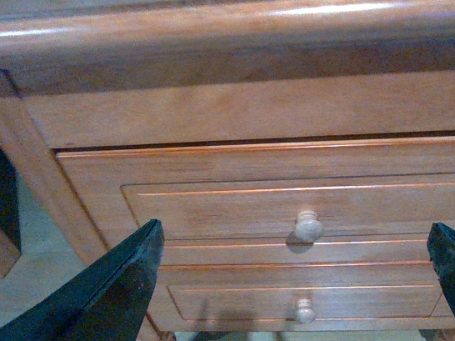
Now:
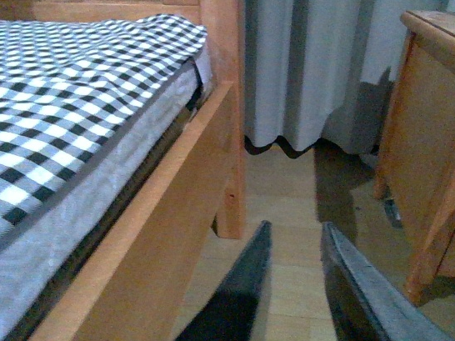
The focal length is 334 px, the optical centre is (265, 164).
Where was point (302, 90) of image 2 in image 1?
hidden
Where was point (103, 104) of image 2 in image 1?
out of view
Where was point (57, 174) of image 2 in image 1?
out of view
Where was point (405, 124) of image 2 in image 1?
hidden
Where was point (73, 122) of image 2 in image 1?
out of view
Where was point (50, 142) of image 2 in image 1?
out of view
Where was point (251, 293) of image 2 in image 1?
on the gripper
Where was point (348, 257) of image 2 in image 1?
on the gripper
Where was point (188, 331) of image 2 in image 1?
on the gripper
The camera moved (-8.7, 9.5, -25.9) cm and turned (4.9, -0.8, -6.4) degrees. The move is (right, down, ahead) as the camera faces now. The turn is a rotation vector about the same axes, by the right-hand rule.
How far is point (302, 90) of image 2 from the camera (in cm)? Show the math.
Match in image 1: hidden, so can't triangulate
Depth by eye ~ 99.1 cm
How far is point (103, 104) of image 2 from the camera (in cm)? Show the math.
Match in image 1: out of view, so can't triangulate
Depth by eye ~ 26.9 cm
